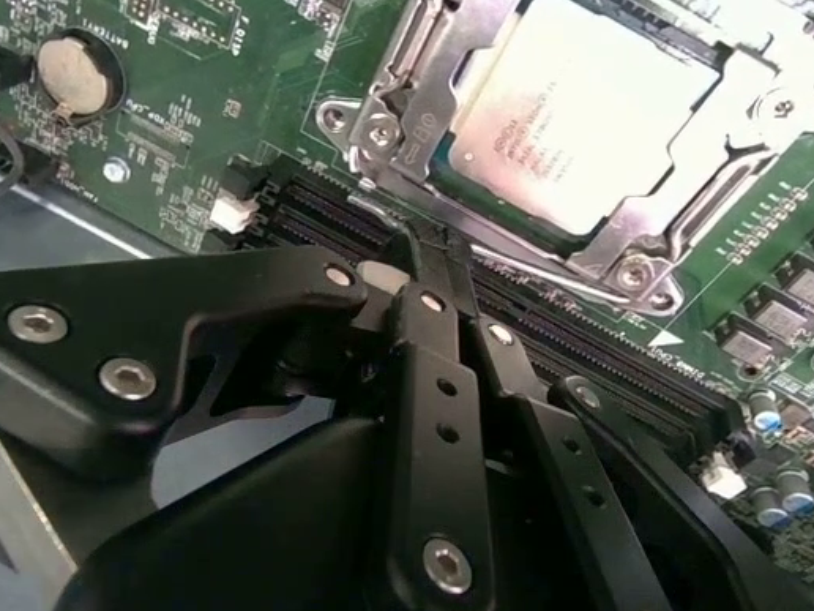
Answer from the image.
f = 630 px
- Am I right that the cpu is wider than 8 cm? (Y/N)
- N.
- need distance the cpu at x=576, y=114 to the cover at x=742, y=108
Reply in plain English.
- About 3.2 cm.
